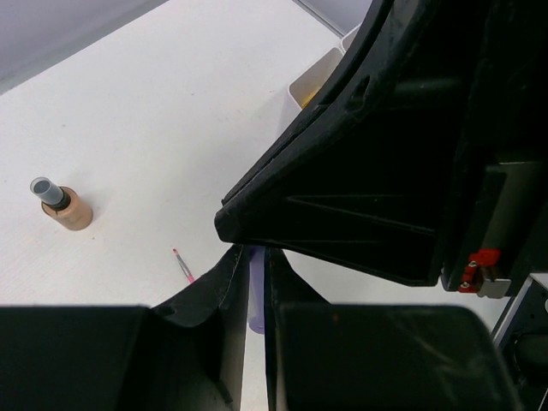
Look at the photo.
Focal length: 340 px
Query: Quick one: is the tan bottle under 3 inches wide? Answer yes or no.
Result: yes
